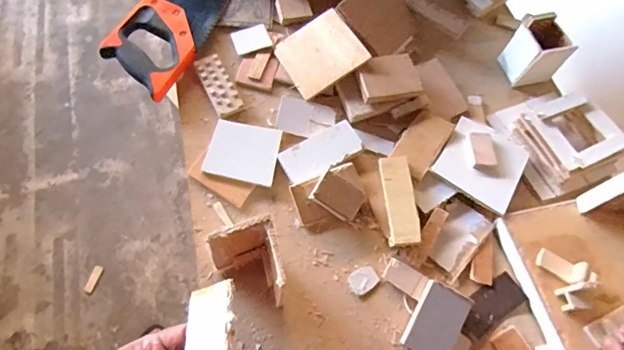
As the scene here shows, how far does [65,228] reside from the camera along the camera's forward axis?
1.253m

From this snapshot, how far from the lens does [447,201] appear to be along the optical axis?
1.768 feet

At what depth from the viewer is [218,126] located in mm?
533

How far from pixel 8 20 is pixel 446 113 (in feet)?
5.449

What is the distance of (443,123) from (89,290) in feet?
3.678

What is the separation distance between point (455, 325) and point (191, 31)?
1.610 ft

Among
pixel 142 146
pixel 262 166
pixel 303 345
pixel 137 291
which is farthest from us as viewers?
pixel 142 146

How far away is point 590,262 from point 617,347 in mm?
91

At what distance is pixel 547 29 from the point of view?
579 millimetres

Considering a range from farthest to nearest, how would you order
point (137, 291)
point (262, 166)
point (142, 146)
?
point (142, 146) > point (137, 291) > point (262, 166)

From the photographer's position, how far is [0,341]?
3.705 feet

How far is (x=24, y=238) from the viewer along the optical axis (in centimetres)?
122.6

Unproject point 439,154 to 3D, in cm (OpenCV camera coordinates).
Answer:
(15.6, -2.7, 54.7)

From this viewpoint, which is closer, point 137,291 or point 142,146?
point 137,291

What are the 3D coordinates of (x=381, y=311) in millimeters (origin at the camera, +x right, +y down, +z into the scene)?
(73, 149, 484)

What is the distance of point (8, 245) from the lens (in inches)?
47.94

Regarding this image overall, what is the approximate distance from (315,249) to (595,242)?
31.6 cm

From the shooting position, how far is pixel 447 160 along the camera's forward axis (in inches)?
21.40

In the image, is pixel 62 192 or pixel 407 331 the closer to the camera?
pixel 407 331

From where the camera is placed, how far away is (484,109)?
60.6 centimetres

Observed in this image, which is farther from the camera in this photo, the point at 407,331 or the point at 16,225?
the point at 16,225

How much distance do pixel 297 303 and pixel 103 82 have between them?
4.349 ft

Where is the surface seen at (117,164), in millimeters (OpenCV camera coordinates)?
(-658, -35, 1358)
